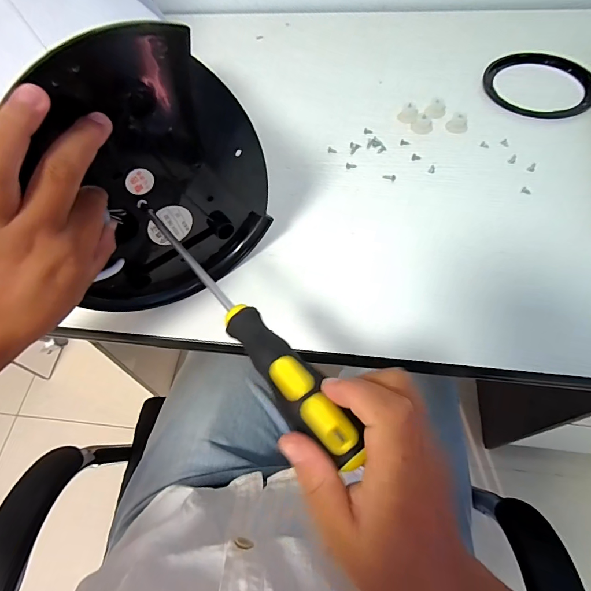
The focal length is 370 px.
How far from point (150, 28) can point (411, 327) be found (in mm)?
279

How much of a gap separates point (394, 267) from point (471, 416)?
87.5 cm

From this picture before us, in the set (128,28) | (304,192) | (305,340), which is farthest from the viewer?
(304,192)

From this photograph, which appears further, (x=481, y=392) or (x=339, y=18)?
(x=481, y=392)

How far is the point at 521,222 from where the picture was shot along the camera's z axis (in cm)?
39.1

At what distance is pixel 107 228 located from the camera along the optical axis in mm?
255

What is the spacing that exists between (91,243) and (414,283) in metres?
0.272

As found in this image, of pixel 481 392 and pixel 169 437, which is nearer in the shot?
pixel 169 437

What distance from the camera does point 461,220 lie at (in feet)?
1.295

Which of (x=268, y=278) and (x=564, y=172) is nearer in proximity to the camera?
(x=268, y=278)

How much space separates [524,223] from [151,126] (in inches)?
14.22

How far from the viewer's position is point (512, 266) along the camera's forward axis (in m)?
0.359

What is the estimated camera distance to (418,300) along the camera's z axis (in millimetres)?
343

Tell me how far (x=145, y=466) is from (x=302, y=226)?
339 mm

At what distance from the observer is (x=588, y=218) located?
1.311ft

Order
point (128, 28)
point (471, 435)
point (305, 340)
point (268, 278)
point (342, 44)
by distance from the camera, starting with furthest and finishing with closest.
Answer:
point (471, 435)
point (342, 44)
point (268, 278)
point (305, 340)
point (128, 28)

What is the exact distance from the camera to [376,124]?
1.577 ft

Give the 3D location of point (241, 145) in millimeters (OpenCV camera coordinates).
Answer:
(-40, -109, 274)

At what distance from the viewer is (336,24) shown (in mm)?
633

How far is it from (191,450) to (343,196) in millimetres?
340

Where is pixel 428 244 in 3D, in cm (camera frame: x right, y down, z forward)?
(13.2, -4.9, 37.7)

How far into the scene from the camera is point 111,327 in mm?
349

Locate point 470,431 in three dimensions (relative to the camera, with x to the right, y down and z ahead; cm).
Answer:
(48.5, 38.2, 103.7)
